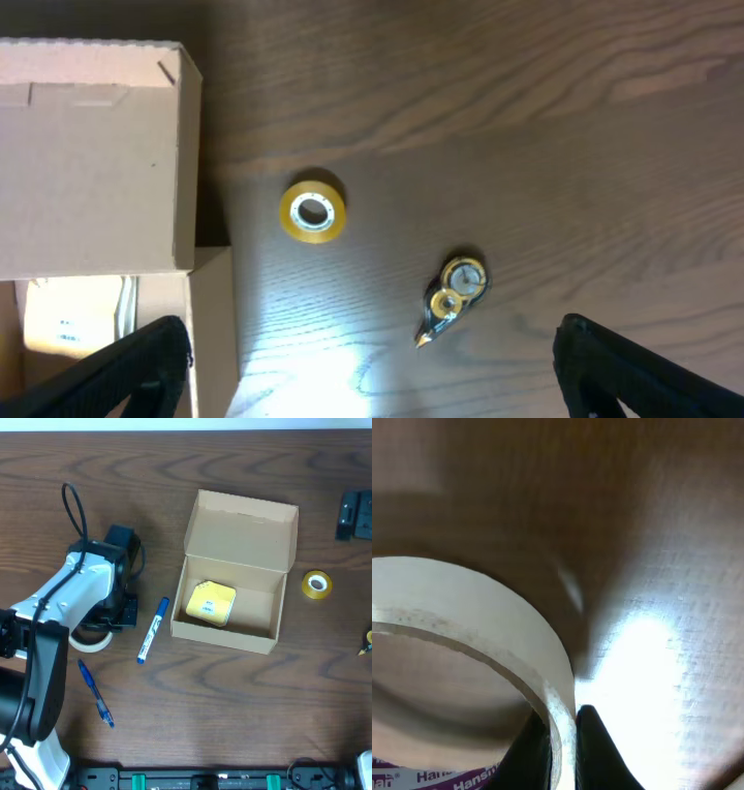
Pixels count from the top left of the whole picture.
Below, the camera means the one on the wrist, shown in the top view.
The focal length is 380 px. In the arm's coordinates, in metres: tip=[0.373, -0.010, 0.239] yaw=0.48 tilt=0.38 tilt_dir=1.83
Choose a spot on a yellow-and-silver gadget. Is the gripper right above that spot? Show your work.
Yellow-and-silver gadget: pixel (448, 296)
Where the gripper would land: (345, 229)
Offset right in the picture: about 0.092 m
Offset up in the picture: about -0.061 m
Picture right, in the arm's axes = (cos(yaw), sin(yaw)) = (cos(0.48), sin(0.48)) = (0.887, 0.462)
Picture up, in the arm's axes = (-sin(yaw), cos(yaw)) = (-0.462, 0.887)
Move = offset right * picture right + offset up * picture up = 0.092 * (0.887, 0.462) + (-0.061) * (-0.462, 0.887) = (0.110, -0.012) m
Goal = tip + move = (0.373, -0.010) + (0.110, -0.012) = (0.483, -0.022) m
Distance to move = sqrt(0.110^2 + (-0.012)^2) = 0.111 m
Lined up (within 0.02 m)? 0.111 >= 0.02, so no
